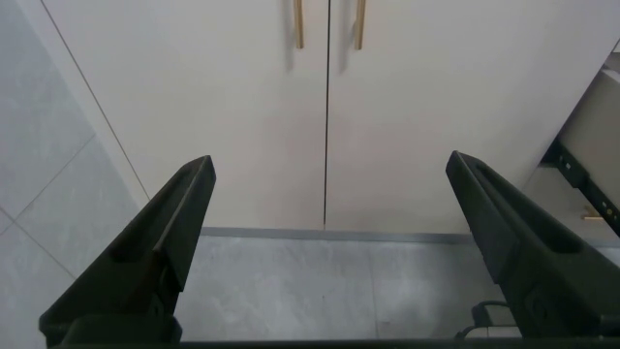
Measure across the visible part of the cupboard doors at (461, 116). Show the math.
Physical size ≈ 37.8 cm
Edge pixels: (328, 116), (567, 116)
Size in pixels = 567 - 328 = 239 px
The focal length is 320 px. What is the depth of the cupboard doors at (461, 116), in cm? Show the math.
Depth = focal length × physical size / size in pixels = 320 × 37.8 / 239 = 50.6 cm
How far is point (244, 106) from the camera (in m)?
0.517
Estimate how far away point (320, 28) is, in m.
0.424
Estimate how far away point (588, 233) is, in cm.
71.1
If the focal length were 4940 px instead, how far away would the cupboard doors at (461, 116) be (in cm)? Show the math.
Depth = focal length × physical size / size in pixels = 4940 × 37.8 / 239 = 781.3 cm
